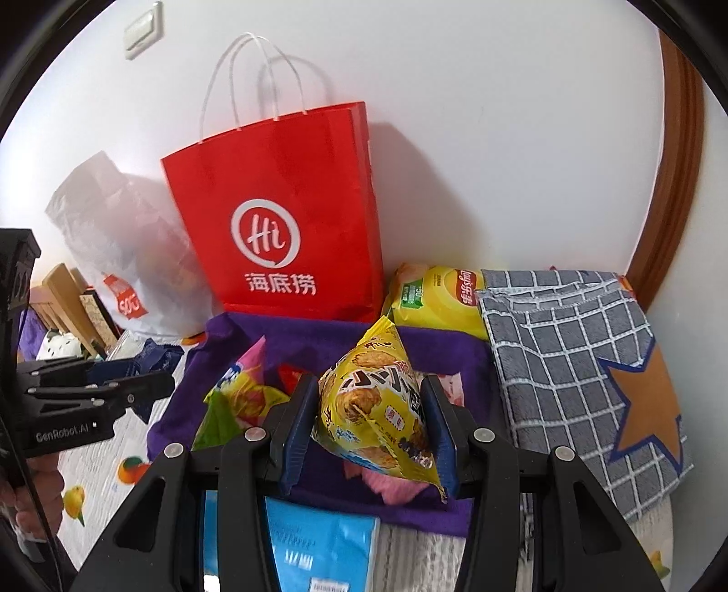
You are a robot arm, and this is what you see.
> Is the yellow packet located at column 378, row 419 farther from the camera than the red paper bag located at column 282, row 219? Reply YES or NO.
NO
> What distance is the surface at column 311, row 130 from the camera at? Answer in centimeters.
about 19.1 cm
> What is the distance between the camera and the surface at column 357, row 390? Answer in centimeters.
about 8.6 cm
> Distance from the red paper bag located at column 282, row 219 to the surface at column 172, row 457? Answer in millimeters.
about 242 mm
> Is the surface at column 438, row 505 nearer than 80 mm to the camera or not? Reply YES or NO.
NO
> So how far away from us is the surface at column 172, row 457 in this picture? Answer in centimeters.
about 5.6 cm
